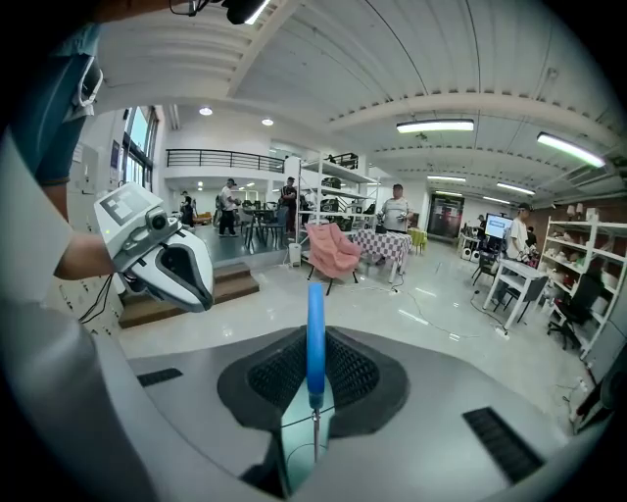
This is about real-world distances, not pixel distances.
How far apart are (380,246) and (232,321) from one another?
2377 mm

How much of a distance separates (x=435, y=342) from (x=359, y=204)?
3.31 m

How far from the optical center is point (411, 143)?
2873 mm

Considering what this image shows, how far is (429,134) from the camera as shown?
223.3 cm

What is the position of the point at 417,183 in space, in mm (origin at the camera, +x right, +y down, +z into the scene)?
(4444, -3058, 5389)

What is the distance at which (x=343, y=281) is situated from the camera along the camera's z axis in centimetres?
240.3

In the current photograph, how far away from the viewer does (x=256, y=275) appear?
95.63 inches

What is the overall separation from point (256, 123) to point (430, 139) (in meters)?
7.61

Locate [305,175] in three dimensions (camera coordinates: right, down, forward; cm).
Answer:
(-60.3, -423.7, 752.2)

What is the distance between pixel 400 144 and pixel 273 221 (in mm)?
3933

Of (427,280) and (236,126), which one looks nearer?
(427,280)

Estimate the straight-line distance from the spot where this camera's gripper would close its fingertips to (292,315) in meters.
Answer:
1.65

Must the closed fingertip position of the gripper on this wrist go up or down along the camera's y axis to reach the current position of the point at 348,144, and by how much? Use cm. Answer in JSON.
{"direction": "up", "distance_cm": 281.9}

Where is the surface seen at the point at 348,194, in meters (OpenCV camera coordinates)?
(0.678, -1.250, 2.976)

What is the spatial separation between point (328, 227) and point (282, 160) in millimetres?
7840

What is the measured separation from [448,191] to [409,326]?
24.832 ft

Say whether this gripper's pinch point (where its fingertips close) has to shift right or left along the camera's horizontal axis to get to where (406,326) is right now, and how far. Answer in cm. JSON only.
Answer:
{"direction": "right", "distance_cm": 102.5}

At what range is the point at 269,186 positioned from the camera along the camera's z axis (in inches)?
316.15

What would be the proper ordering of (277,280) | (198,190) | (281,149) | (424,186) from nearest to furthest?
(277,280) → (424,186) → (198,190) → (281,149)

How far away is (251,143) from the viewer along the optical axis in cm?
664.2

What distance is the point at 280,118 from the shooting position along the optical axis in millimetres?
2033

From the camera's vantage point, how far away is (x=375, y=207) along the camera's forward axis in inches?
143.43

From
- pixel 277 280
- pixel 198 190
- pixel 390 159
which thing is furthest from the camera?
pixel 198 190

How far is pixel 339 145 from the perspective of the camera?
3.27 metres

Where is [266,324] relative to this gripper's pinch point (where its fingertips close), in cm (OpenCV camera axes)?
(-51.1, 68.7, 132.4)

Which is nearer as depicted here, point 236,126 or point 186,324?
point 186,324

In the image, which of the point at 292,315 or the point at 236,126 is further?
the point at 236,126
